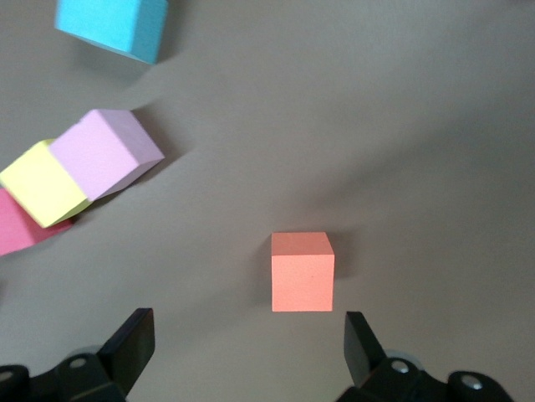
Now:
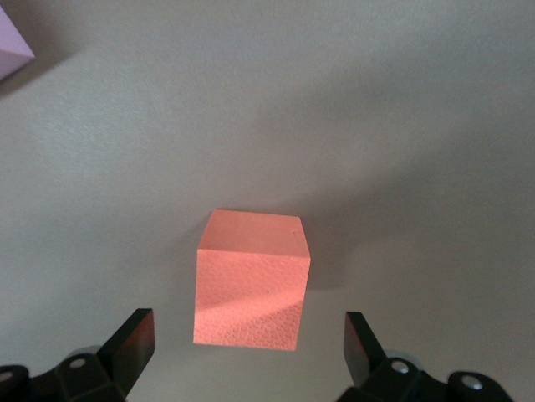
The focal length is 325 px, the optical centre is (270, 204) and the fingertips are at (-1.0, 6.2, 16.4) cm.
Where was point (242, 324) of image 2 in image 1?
[299, 297]
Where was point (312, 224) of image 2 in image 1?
[333, 235]
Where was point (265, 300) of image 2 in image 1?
[310, 281]
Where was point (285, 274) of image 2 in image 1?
[320, 265]
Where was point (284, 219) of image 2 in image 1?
[316, 234]
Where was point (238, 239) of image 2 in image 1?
[291, 248]
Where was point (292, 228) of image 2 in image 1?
[322, 239]
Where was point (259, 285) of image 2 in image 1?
[306, 273]
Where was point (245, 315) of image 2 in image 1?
[300, 291]
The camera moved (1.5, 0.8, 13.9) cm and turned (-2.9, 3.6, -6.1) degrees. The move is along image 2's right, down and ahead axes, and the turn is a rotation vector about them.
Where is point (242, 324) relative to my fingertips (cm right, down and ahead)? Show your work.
Match in image 1: (299, 297)
Lens distortion: small
Corrected for the turn = (299, 297) rotated by (2.9, -3.6, 6.1) degrees = (269, 281)
Parallax in y = 281 - 324 = -43 px
Pixels from centre = 281 - 204 = 77 px
Depth = (focal length * move down - pixels from centre * move ahead) / parallax = (325 * 0.8 - 77 * 13.9) / (-43) = (260 - 1070.3) / (-43) = -810.3 / (-43) = 18.8 cm
Right of the camera = (x - centre x) * depth / focal length = (242 - 270) * 18.8 / 325 = -1.6 cm
Down from the camera = (y - centre y) * depth / focal length = (324 - 204) * 18.8 / 325 = 6.9 cm
From the fingertips = (right, down, depth) - fingertips = (-1.6, 6.9, 18.8) - (-1.0, 6.2, 16.4) = (-0.6, 0.7, 2.4) cm
If I closed now, would that point be between the fingertips? no
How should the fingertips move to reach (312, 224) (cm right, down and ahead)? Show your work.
Match in image 1: (333, 235)
Lens distortion: small
Corrected for the turn = (333, 235) rotated by (2.9, -3.6, 6.1) degrees = (309, 224)
Parallax in x = 309 - 312 = -3 px, too small to triangulate
Depth: about 22.8 cm
Right of the camera = (x - centre x) * depth / focal length = (312 - 270) * 22.8 / 325 = 2.9 cm
Down from the camera = (y - centre y) * depth / focal length = (224 - 204) * 22.8 / 325 = 1.4 cm
From the fingertips = (right, down, depth) - fingertips = (2.9, 1.4, 22.8) - (-1.0, 6.2, 16.4) = (3.9, -4.8, 6.4) cm
If I closed now, would that point be between the fingertips? no
